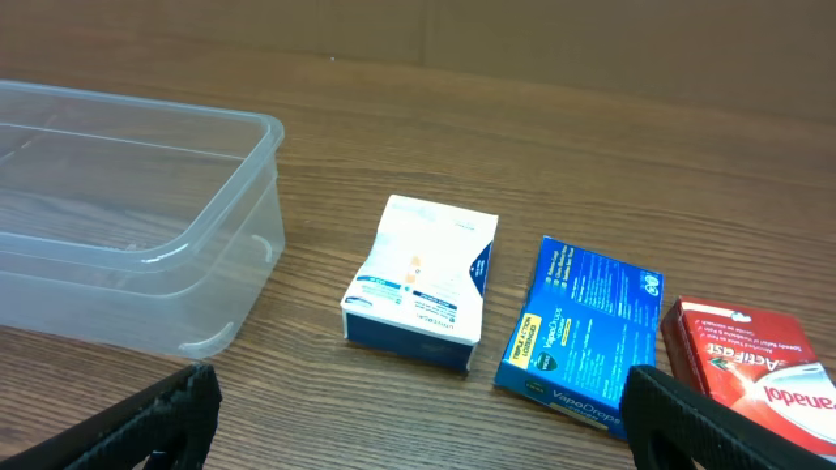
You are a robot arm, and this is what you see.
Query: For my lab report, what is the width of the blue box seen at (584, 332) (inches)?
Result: 2.9 inches
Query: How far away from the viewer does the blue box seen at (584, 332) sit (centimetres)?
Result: 24.1 centimetres
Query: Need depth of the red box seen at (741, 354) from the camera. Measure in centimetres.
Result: 23.7 centimetres
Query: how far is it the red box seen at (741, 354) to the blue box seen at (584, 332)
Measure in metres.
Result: 0.088 metres
